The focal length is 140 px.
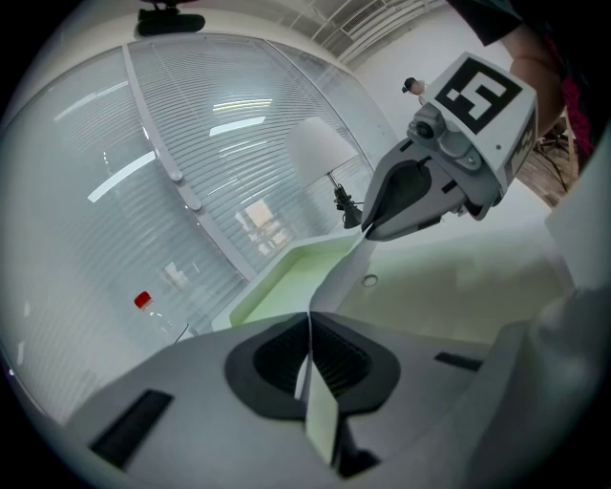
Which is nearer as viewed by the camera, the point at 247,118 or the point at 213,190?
the point at 213,190

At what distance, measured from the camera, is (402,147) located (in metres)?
0.121

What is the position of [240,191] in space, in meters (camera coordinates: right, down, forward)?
(-0.202, -0.161, 0.398)

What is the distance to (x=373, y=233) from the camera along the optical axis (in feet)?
0.465

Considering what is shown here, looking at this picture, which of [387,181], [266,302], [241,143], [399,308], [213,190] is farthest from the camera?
[241,143]

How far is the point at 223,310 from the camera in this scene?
11.23 inches

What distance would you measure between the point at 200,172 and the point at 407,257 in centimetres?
53.6

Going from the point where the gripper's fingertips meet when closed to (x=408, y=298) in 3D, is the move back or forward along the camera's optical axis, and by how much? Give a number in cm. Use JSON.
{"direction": "forward", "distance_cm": 5.1}

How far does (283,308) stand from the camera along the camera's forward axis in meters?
0.268

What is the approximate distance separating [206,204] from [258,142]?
296mm

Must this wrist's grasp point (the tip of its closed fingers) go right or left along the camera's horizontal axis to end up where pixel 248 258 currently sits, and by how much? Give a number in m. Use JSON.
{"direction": "left", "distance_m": 0.175}

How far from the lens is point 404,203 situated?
0.118 m

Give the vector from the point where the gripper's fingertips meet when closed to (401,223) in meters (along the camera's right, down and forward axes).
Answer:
(0.078, -0.073, 0.008)

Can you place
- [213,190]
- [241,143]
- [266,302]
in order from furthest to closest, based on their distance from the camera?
[241,143], [213,190], [266,302]

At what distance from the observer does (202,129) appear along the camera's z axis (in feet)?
1.066

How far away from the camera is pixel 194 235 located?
1.029 ft

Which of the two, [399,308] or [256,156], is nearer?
[399,308]

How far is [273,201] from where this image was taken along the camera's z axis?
46.3cm

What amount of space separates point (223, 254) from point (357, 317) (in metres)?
0.330

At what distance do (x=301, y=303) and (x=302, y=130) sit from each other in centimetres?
41.7

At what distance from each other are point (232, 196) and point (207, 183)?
80 mm

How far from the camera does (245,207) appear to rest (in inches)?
15.96

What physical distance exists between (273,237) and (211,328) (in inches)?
12.41

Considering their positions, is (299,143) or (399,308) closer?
(399,308)

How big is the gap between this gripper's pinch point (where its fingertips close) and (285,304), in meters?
0.187

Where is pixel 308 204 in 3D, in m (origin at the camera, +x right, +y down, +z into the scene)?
(0.007, -0.155, 0.548)

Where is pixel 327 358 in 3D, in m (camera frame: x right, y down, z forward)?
(0.014, 0.077, 0.082)
